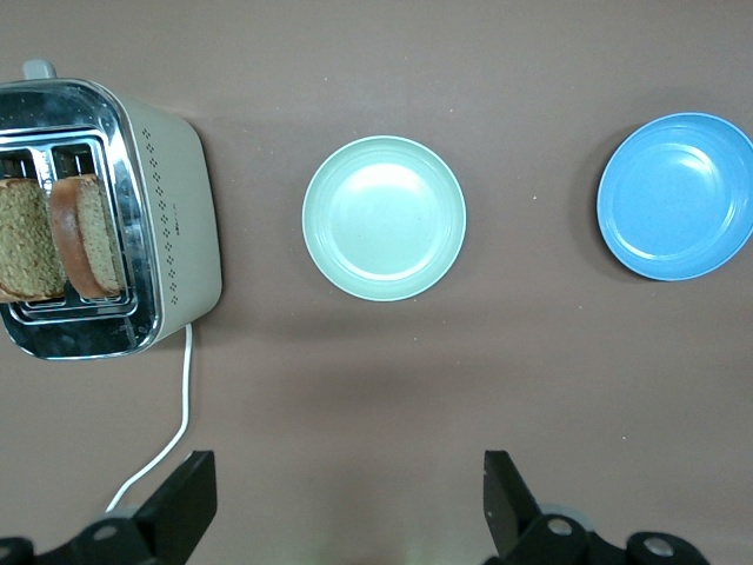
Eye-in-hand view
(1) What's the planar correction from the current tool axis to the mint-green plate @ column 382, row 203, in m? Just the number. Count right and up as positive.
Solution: 0.013, 0.131
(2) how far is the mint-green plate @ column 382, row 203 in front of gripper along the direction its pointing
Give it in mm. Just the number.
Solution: 417
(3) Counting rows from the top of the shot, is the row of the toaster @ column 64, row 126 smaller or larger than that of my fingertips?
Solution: Smaller
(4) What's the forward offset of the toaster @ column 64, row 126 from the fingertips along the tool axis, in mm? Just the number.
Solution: 239
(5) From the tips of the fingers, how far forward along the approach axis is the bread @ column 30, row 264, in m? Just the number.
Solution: 0.243
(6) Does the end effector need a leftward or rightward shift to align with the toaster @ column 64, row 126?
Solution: left
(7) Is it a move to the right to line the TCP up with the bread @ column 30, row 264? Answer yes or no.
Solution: No
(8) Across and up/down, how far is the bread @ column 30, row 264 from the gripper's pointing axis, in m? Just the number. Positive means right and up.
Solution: -0.301, 0.062
